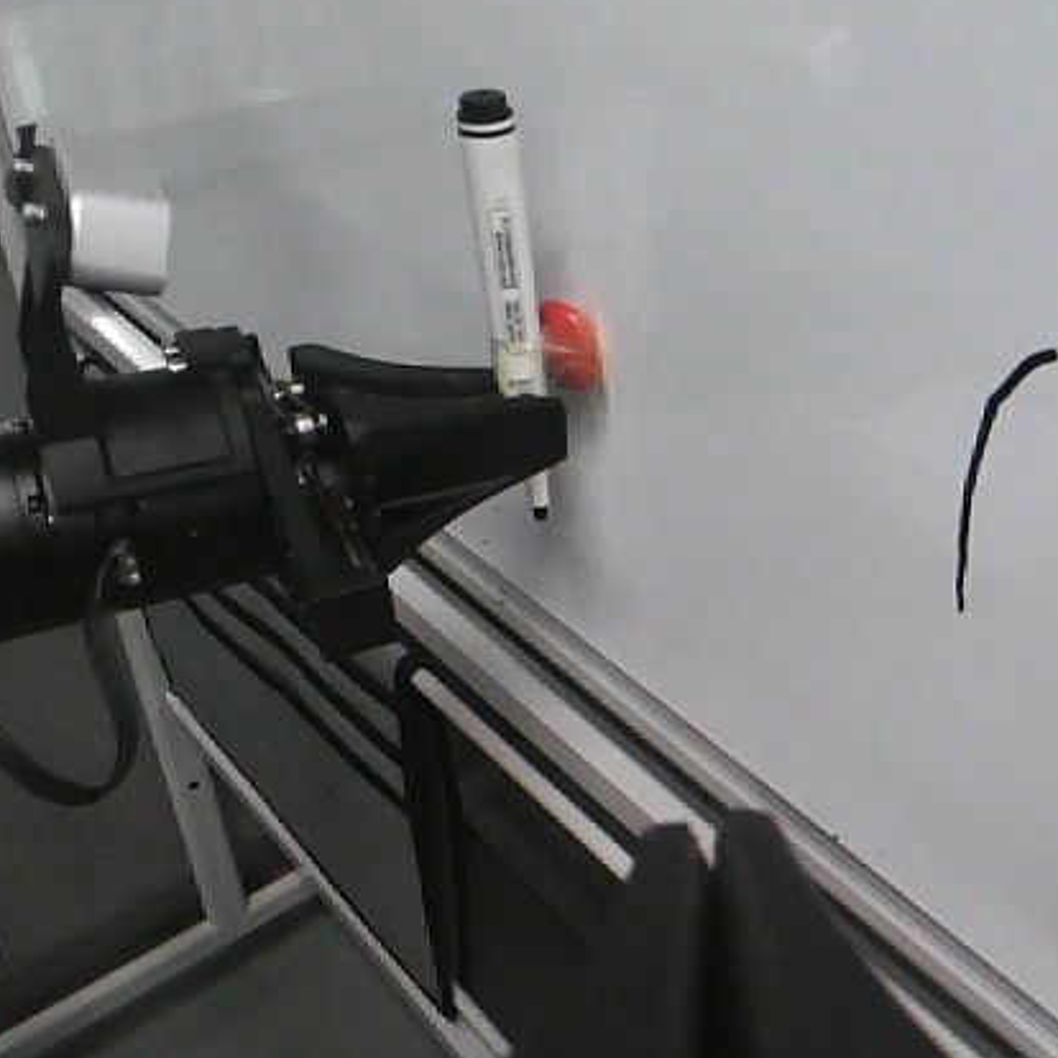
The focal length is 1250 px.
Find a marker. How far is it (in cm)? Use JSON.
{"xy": [499, 241], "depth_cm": 34.9}
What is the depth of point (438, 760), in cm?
65.6
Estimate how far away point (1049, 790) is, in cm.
30.9
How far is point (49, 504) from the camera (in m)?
0.314
